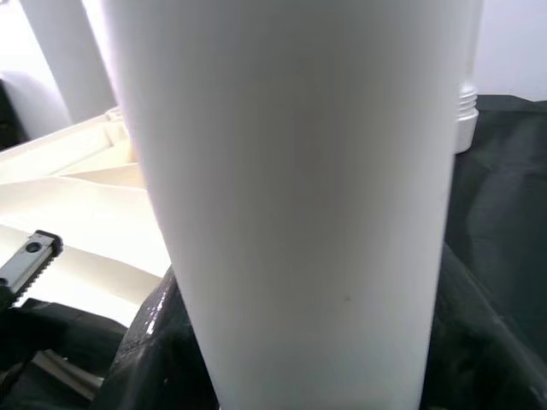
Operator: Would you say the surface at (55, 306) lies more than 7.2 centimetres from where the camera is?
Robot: Yep.
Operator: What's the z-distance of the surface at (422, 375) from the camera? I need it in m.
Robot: 0.060
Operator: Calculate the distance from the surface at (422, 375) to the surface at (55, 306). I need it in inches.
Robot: 6.1
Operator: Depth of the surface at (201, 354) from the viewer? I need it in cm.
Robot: 6.1
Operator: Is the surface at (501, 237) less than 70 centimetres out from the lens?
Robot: Yep.
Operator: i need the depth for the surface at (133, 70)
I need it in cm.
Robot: 4.8
